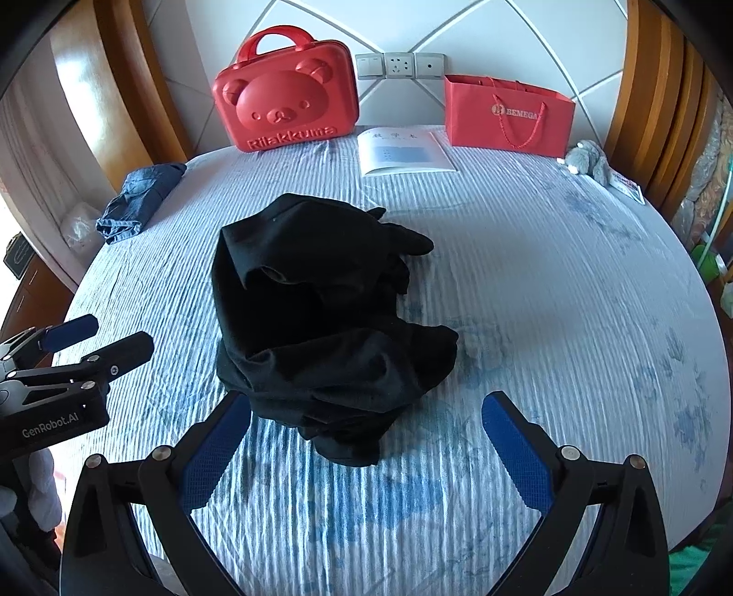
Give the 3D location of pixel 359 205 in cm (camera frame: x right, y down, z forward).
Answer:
(-0.6, -16.4, 41.4)

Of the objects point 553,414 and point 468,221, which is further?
point 468,221

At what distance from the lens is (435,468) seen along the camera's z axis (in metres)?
0.216

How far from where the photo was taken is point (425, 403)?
250mm

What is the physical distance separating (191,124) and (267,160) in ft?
1.800

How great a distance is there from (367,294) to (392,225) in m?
0.116

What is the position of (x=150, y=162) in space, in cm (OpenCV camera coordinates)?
(-76.4, -53.7, 68.9)

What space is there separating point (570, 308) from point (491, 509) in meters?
0.249

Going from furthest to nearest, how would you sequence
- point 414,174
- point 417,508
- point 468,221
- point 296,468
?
1. point 414,174
2. point 468,221
3. point 296,468
4. point 417,508

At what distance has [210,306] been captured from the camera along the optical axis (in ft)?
1.119

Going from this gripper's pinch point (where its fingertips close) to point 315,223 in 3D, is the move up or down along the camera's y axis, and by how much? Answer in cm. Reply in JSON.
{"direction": "up", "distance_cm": 11.6}

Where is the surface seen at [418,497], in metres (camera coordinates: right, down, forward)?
(0.048, 0.162, 0.205)

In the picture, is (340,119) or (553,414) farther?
(340,119)

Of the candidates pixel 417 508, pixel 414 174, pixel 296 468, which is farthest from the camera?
pixel 414 174

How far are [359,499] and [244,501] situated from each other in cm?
11.4

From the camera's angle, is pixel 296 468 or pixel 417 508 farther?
pixel 296 468

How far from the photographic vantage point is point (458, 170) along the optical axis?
44.9 centimetres

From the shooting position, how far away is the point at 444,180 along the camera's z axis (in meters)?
0.433

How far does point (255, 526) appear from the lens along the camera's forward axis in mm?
197

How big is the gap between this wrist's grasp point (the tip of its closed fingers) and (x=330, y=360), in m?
0.078

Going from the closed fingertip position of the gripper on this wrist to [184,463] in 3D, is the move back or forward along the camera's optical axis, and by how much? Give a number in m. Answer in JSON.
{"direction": "back", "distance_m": 0.067}

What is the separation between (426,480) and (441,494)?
0.063 ft

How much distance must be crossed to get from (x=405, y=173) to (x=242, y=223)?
317 mm

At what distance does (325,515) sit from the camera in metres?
0.202

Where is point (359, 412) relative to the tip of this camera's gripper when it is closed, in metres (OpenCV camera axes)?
(-0.004, 0.040, 0.076)

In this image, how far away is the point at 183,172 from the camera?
583 mm

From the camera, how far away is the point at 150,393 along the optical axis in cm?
27.9
